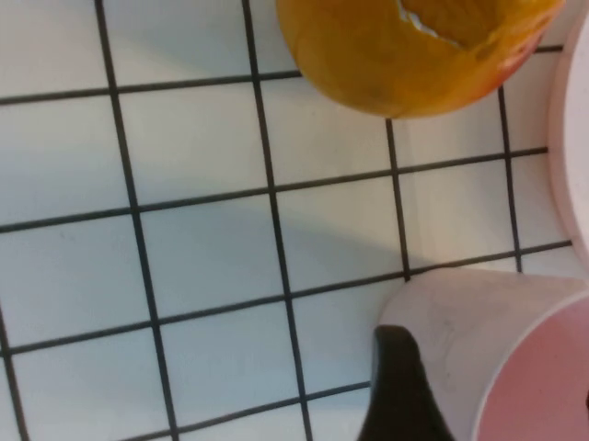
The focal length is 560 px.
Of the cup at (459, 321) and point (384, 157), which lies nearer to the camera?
the cup at (459, 321)
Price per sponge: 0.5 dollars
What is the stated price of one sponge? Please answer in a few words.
0.5 dollars
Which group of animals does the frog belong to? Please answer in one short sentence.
The frog is an amphibian.
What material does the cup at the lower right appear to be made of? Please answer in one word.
Plastic
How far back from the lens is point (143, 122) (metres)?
approx. 0.188 meters
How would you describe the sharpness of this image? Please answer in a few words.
Somewhat soft and blurry
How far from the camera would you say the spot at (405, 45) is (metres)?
approx. 0.138 meters
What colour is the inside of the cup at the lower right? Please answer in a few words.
Pink
